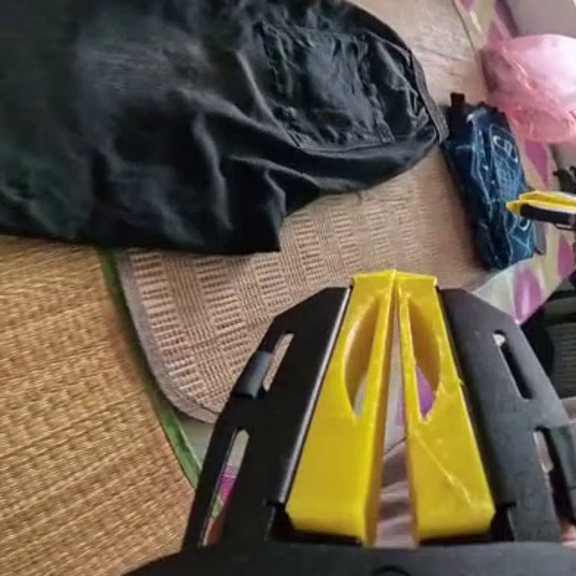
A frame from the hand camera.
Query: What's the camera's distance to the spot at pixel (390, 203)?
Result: 63.5 centimetres.
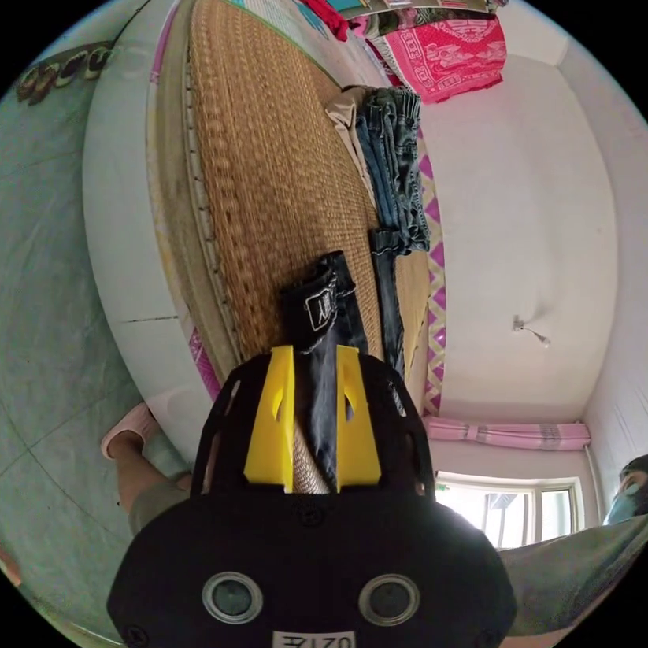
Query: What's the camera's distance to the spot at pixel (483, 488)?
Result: 161.1 centimetres.
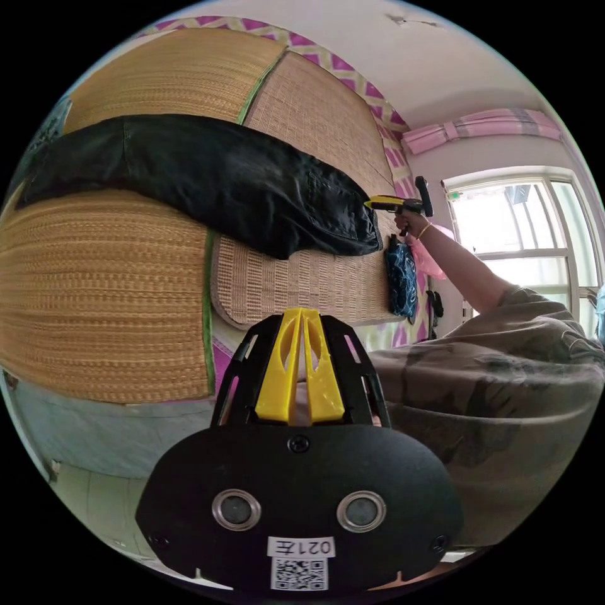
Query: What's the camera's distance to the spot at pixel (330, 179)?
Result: 49.1 centimetres.
